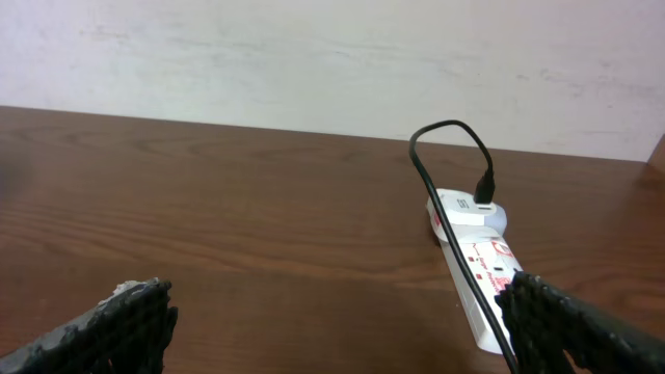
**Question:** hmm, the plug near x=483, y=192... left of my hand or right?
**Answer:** right

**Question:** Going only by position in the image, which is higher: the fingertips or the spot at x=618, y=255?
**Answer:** the spot at x=618, y=255

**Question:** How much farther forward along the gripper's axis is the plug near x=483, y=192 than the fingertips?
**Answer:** 26.3 cm

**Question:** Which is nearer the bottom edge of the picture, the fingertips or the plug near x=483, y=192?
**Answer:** the fingertips

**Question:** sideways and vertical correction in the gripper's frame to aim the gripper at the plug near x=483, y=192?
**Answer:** 16.8 cm right, 9.0 cm down

